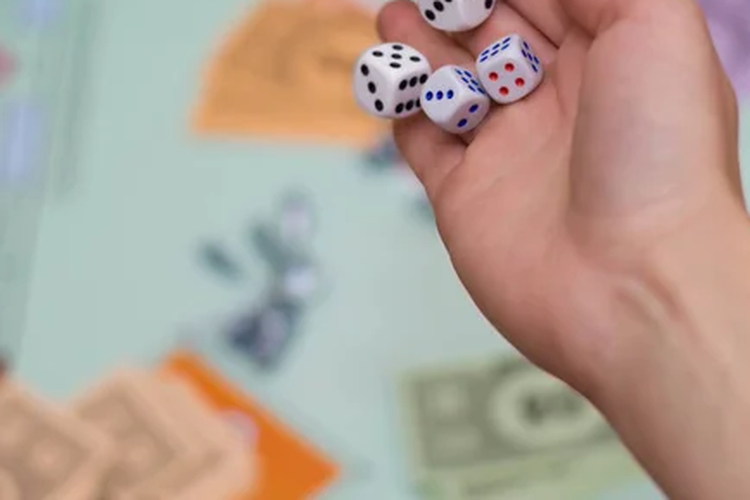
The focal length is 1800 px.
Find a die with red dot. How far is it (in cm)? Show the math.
Location: (508, 70)
Edges: (505, 102), (514, 35)
Size in the image = √((514 − 505)² + (102 − 35)²) = 68 px
True size ≈ 1.7 cm
Depth = focal length × true size ÷ size in the image = 1800 × 1.7 ÷ 68 = 45.0 cm
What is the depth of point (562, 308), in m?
0.416
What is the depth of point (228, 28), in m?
0.614
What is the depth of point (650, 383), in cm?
39.8
